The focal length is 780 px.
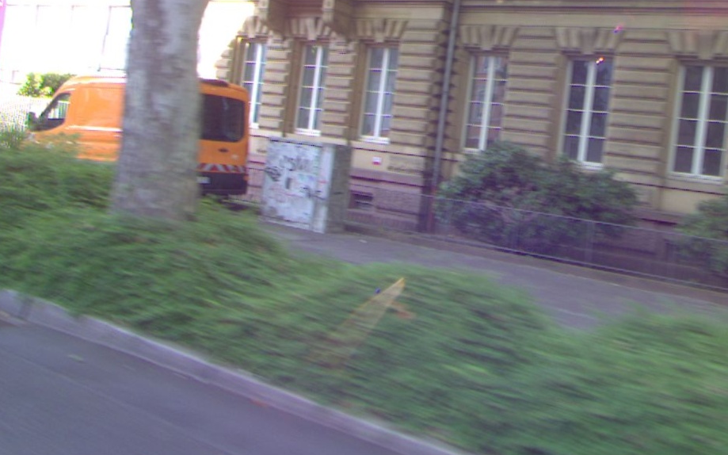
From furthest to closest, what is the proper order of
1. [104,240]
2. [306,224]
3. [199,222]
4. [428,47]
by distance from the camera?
[428,47]
[306,224]
[199,222]
[104,240]

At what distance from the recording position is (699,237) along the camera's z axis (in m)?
11.9

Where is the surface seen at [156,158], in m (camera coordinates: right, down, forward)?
(-1.74, -0.58, 7.04)

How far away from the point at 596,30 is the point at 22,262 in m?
12.2

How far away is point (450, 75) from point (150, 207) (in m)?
11.9

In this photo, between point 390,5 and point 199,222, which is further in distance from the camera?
point 390,5

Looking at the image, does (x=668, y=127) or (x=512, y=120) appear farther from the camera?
(x=512, y=120)

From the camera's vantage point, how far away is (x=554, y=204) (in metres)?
15.2

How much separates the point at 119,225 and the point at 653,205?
1127cm

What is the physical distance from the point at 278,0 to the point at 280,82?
1.99m

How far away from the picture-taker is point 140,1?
707cm

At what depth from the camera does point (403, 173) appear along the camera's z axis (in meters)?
18.2

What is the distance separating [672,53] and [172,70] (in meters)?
11.1

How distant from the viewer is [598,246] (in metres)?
15.6

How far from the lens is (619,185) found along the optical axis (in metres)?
12.9

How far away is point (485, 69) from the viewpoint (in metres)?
19.6

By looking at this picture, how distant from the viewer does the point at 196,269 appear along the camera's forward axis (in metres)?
6.28

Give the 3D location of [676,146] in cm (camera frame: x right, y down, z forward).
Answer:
(630, -156, 1502)

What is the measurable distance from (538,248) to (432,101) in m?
5.17

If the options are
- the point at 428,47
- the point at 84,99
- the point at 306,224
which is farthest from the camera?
the point at 428,47

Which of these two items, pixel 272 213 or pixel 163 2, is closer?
pixel 163 2

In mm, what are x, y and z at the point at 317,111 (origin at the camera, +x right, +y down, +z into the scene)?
(-1153, -2892, 20394)

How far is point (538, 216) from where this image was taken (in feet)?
46.4
